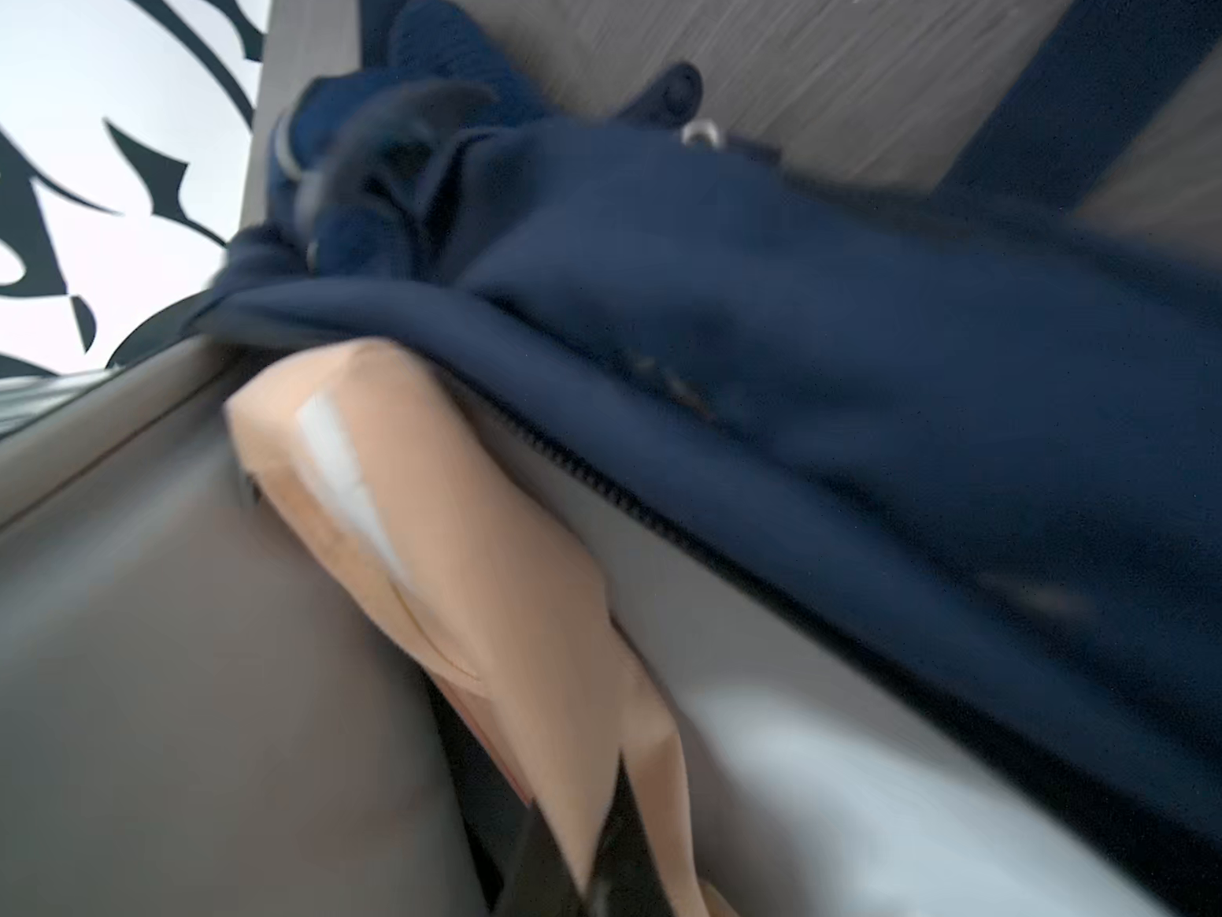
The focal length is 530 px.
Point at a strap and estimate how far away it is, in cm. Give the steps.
Location: (1138, 28)
Opposite edges: (1046, 39), (1148, 121)
Size in the image = sqrt((1148 - 1046)^2 + (121 - 39)^2) = 131 px
Actual size ≈ 2.3 cm
Distance = focal length * actual size / size in the image = 530 * 2.3 / 131 = 9.3 cm
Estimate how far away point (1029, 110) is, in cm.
10.5
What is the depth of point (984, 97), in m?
0.110
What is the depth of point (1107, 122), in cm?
9.8
